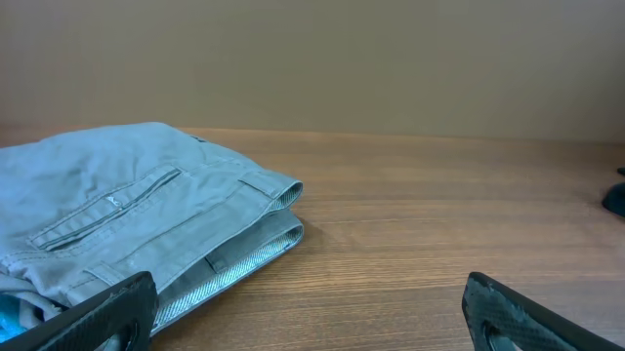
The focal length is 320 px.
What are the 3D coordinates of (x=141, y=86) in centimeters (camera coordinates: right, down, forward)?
(-30.2, -15.8, 55.0)

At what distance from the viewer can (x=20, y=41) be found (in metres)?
0.490

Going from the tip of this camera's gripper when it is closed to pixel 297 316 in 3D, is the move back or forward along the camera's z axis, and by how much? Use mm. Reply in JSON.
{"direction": "forward", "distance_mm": 190}

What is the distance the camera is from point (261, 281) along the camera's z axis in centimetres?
31.5

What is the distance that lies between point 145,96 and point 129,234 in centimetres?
38.4

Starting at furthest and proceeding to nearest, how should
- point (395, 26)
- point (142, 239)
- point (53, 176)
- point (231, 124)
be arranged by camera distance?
point (231, 124), point (395, 26), point (53, 176), point (142, 239)

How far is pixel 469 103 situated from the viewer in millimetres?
639

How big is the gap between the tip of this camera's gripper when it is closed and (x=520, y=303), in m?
0.054

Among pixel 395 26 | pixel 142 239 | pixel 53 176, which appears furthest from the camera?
pixel 395 26

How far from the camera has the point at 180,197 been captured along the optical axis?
30.0 centimetres

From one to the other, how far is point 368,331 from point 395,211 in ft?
0.629

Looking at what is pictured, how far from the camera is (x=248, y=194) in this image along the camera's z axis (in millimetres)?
317

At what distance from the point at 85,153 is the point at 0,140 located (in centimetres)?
31.5

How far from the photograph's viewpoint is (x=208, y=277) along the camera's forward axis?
0.265 meters

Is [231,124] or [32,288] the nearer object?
[32,288]

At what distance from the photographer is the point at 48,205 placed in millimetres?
262

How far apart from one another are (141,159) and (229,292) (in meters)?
0.166

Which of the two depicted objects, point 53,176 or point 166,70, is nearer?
point 53,176

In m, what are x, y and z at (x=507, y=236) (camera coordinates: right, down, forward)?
(0.252, 0.078, 0.410)

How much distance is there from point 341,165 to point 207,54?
293 mm

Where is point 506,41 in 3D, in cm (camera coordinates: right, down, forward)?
(35.2, -24.8, 57.4)

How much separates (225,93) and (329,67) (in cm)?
19.4

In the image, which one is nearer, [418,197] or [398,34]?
[418,197]

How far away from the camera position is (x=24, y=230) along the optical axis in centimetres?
24.1

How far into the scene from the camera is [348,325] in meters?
0.282

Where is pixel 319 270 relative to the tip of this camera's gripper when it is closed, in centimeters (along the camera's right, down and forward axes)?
(0.7, 6.5, 23.8)

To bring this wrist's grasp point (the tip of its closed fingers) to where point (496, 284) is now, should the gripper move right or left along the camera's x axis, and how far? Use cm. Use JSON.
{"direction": "right", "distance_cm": 4.9}
